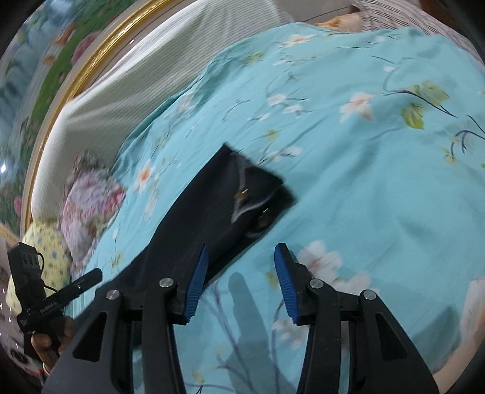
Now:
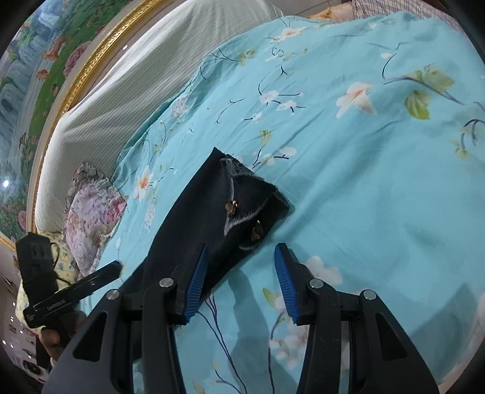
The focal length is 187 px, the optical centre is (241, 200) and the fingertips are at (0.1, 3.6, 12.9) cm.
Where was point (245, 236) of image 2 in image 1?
[252, 224]
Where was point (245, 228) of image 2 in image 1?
[253, 216]
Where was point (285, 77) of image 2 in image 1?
[292, 82]
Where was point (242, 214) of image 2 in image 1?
[251, 203]
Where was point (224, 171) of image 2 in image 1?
[234, 163]
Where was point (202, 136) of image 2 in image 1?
[208, 132]
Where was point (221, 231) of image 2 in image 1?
[228, 219]
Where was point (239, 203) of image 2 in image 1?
[249, 192]
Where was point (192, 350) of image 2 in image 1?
[193, 336]
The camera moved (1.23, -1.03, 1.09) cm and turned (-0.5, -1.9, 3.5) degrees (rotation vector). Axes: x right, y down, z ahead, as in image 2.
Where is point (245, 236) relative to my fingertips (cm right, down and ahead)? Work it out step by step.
Match in image 1: (252, 224)
Lens distortion: small
Without the rotation = (252, 224) rotated by (0.5, 1.9, -3.5) degrees = (260, 221)
Disparity in x = 260 - 245 = 15 px
Pixels from centre = 260 - 241 = 19 px
Depth = (focal length · move right - pixels from centre · move ahead) / disparity = (187 · 1.23 - 19 · 1.09) / 15 = (230.01 - 20.71) / 15 = 209.3 / 15 = 14.0 cm
Right of the camera = (x - centre x) · depth / focal length = (245 - 241) · 14.0 / 187 = 0.3 cm
Down from the camera = (y - centre y) · depth / focal length = (236 - 200) · 14.0 / 187 = 2.7 cm
Offset = (right, down, depth) - fingertips = (0.3, 2.7, 14.0) - (0.1, 3.6, 12.9) = (0.2, -0.9, 1.1) cm
Is that point where the fingertips would close? maybe
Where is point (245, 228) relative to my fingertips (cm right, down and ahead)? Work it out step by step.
Match in image 1: (253, 216)
Lens distortion: small
Without the rotation = (253, 216) rotated by (0.5, 1.9, -3.5) degrees = (260, 213)
Disparity in x = 260 - 245 = 15 px
Pixels from centre = 260 - 241 = 19 px
Depth = (focal length · move right - pixels from centre · move ahead) / disparity = (187 · 1.23 - 19 · 1.09) / 15 = (230.01 - 20.71) / 15 = 209.3 / 15 = 14.0 cm
Right of the camera = (x - centre x) · depth / focal length = (245 - 241) · 14.0 / 187 = 0.3 cm
Down from the camera = (y - centre y) · depth / focal length = (228 - 200) · 14.0 / 187 = 2.1 cm
Offset = (right, down, depth) - fingertips = (0.3, 2.1, 14.0) - (0.1, 3.6, 12.9) = (0.2, -1.5, 1.1) cm
Is that point where the fingertips would close? maybe
